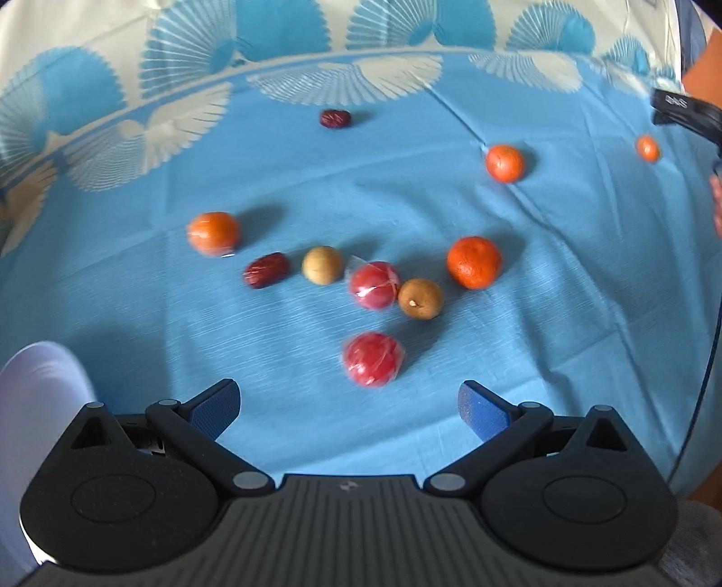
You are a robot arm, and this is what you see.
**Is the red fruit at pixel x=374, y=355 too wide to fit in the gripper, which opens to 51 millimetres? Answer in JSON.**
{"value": false}

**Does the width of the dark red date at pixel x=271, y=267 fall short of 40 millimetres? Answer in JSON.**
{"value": true}

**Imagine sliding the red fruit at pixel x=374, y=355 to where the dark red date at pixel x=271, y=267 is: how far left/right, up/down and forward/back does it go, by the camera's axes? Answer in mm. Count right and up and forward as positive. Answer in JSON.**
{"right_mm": -66, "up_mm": 51, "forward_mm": 45}

